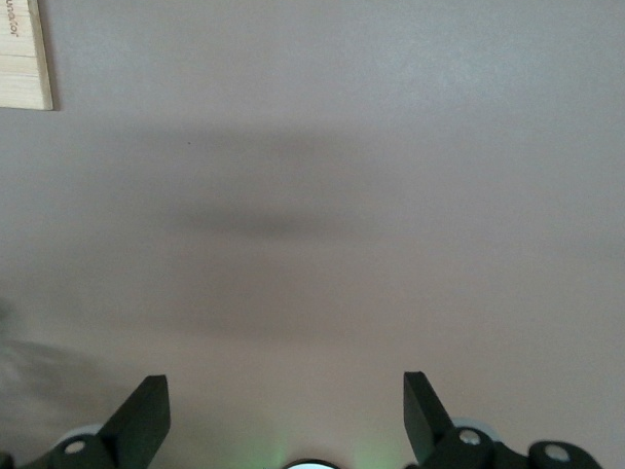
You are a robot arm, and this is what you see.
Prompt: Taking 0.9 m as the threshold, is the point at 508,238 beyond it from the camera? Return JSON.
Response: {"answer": false}

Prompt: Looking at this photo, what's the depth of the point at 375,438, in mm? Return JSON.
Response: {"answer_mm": 639}

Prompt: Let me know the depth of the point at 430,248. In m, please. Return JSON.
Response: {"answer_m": 0.523}

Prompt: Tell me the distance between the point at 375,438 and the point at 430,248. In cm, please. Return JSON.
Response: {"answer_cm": 33.6}

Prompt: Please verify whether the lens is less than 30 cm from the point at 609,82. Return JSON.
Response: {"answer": false}

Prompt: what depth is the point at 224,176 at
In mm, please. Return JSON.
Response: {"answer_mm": 526}

